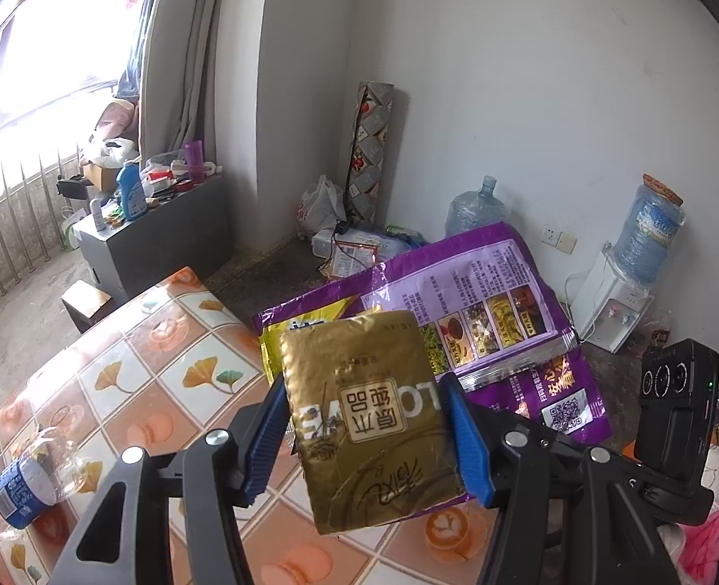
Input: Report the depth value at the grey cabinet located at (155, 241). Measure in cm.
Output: 85.5 centimeters.
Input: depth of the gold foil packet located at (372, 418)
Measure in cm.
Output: 9.1 centimeters.
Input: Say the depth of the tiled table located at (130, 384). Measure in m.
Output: 0.276 meters.
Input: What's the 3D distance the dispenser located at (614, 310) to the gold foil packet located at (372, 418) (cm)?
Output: 142.2 centimeters.
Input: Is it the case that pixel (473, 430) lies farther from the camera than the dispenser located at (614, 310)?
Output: Nope.
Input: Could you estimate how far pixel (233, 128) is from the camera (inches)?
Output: 41.4 inches.
